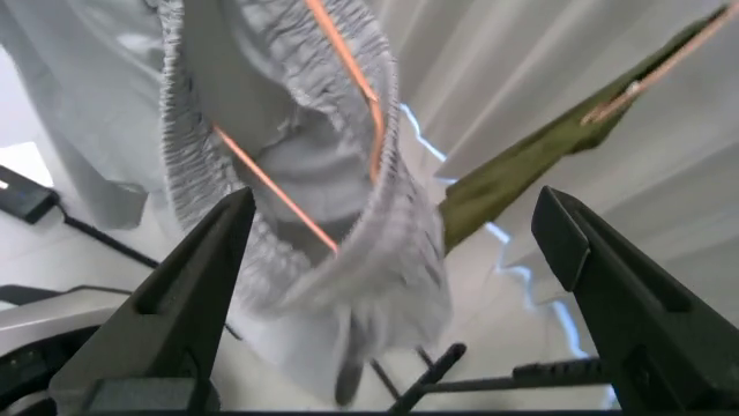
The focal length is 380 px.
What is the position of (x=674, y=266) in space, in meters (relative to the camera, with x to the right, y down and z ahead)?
(0.810, 0.161, 0.948)

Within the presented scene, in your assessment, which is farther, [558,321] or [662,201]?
[558,321]

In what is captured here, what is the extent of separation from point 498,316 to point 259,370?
31.63 inches

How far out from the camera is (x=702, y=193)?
860mm

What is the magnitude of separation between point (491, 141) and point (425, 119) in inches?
13.30

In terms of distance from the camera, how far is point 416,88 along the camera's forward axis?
1.510 metres

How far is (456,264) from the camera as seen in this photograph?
1.352 meters

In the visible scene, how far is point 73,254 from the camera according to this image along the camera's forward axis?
3.177ft

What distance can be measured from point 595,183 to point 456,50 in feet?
2.049

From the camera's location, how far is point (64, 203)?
101.5 cm

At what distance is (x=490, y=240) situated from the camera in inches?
57.31

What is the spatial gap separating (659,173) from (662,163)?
2.8 centimetres

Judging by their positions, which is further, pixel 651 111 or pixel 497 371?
pixel 497 371

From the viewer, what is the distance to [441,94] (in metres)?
1.411

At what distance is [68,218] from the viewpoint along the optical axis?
1002 mm

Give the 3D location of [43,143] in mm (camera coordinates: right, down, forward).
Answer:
(-934, -177, 1070)

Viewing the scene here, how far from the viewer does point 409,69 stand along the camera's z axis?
144.3 centimetres

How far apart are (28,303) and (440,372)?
1.029 metres

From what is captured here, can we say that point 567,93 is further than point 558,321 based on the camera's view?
No

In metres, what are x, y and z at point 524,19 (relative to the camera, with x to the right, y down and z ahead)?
(0.456, -0.527, 1.044)

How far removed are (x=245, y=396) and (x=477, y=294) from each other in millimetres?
818
